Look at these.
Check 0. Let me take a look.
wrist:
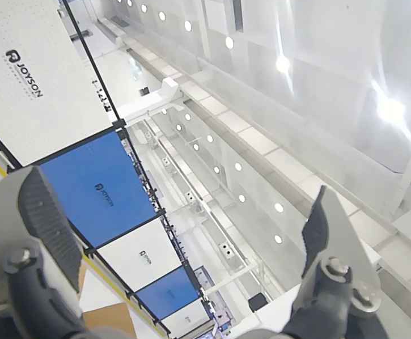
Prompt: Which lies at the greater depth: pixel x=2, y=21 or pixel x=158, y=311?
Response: Pixel x=158, y=311, it's more distant.

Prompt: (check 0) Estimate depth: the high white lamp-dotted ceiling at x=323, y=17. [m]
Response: It's roughly 4.85 m from the lens.

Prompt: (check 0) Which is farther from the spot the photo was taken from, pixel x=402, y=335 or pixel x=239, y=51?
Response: It would be pixel x=239, y=51.

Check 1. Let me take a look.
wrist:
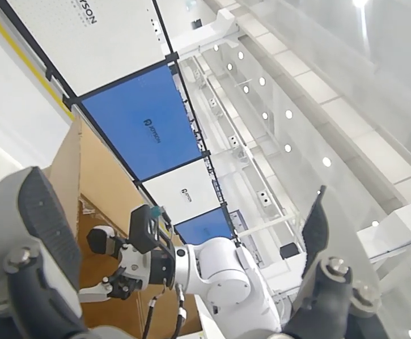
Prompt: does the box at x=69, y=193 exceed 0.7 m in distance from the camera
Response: nope

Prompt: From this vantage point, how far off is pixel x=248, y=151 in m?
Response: Around 7.60 m.

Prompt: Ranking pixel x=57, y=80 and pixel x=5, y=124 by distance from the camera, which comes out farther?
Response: Farther: pixel x=57, y=80

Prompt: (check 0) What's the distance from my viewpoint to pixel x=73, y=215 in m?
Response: The camera is 2.97 m from pixel x=73, y=215.

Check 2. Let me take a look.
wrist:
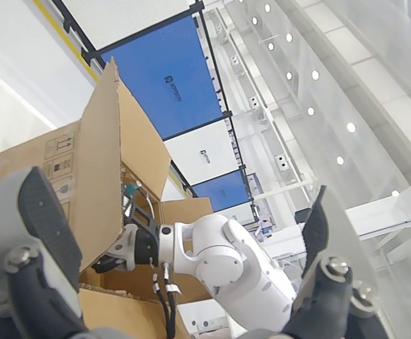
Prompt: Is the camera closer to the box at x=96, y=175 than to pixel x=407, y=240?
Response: yep

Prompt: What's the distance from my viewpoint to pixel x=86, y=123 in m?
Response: I'd estimate 0.35 m.

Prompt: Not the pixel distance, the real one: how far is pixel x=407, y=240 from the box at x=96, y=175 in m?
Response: They're about 7.28 m apart.

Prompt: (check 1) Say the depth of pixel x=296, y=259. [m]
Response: The camera is 6.45 m from pixel x=296, y=259.

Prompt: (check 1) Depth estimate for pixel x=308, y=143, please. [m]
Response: 7.04 m from the camera.

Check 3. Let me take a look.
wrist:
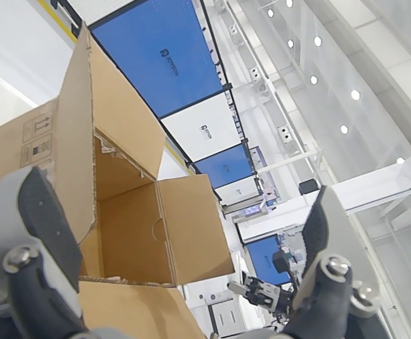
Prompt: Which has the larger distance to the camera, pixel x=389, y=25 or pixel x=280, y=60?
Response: Pixel x=280, y=60 is the farther one.

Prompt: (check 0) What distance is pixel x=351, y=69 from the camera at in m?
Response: I'd say 4.91 m.

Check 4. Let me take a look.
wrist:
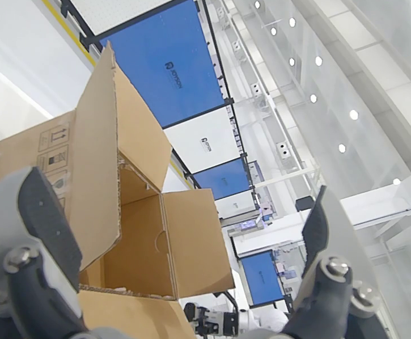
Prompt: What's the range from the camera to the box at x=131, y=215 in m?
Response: Its depth is about 0.60 m.

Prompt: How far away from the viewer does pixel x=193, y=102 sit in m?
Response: Its depth is about 3.34 m.

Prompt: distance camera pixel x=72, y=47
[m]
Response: Looks like 2.11 m.

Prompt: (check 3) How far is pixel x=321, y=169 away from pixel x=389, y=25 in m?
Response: It comes to 3.30 m.

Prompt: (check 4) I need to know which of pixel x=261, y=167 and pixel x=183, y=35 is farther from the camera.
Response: My answer is pixel x=261, y=167.

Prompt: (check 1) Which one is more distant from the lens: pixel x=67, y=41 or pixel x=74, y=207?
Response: Pixel x=67, y=41 is the farther one.

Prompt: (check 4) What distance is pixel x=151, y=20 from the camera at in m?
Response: The depth is 2.38 m.

